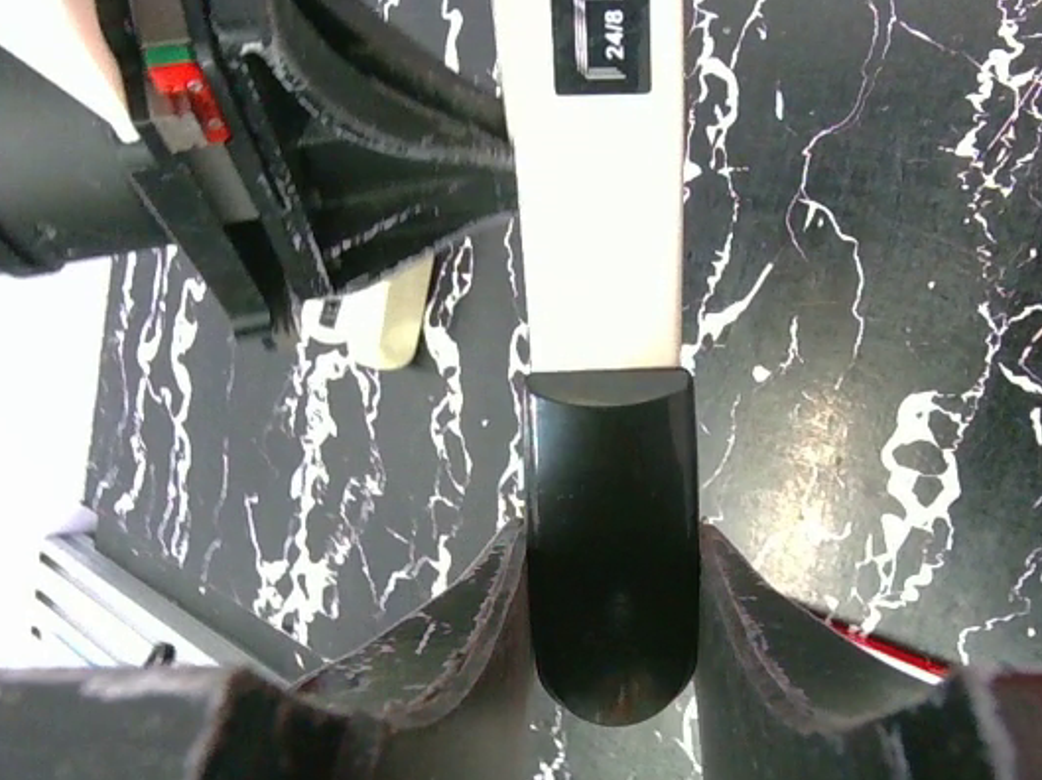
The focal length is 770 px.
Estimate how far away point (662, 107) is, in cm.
11.1
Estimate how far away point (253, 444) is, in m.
0.437
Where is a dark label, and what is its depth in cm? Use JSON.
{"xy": [601, 4], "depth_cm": 10.4}
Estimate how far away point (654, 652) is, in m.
0.135
